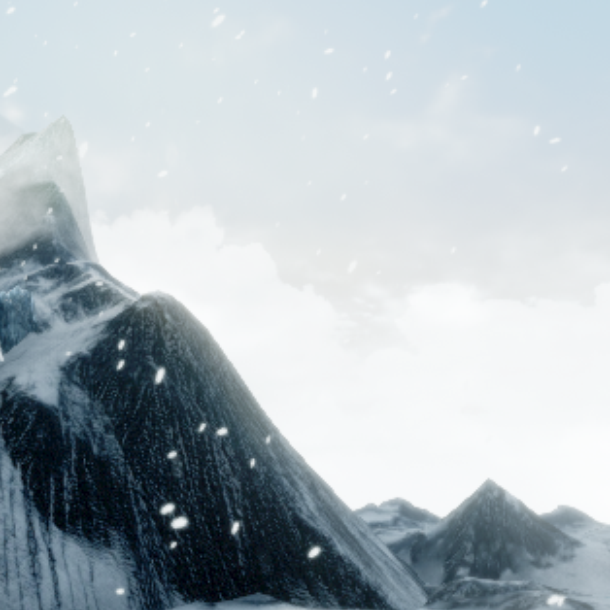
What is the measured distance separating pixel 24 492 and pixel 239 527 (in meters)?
6.00

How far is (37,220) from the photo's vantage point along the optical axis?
124 feet

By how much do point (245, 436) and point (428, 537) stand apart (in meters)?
13.3

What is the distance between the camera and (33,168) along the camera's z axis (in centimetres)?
4492

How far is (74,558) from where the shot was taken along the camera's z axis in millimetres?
14687

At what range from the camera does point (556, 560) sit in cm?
2703

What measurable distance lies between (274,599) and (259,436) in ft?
21.5

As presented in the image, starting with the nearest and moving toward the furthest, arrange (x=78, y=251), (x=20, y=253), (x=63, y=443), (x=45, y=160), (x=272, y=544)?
1. (x=63, y=443)
2. (x=272, y=544)
3. (x=20, y=253)
4. (x=78, y=251)
5. (x=45, y=160)

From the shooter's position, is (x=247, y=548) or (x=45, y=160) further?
(x=45, y=160)

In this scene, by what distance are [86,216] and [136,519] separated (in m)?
36.9

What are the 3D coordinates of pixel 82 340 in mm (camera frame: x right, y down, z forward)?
(-8226, 1220, 22608)

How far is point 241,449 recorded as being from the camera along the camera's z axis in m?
20.8

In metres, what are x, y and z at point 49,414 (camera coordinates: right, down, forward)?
(-7.43, 3.07, 18.00)

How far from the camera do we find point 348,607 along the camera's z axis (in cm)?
1779

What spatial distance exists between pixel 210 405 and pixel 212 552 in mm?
5155

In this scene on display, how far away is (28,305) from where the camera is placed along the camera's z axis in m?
24.9

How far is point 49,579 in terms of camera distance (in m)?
13.6

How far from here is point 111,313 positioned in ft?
88.8

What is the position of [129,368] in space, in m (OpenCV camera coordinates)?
(-5.97, 2.01, 20.94)

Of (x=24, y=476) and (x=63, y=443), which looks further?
(x=63, y=443)

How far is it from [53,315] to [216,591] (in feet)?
47.7

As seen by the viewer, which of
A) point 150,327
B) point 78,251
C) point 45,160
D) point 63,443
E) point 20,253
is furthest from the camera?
point 45,160

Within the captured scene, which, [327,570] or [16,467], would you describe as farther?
[327,570]
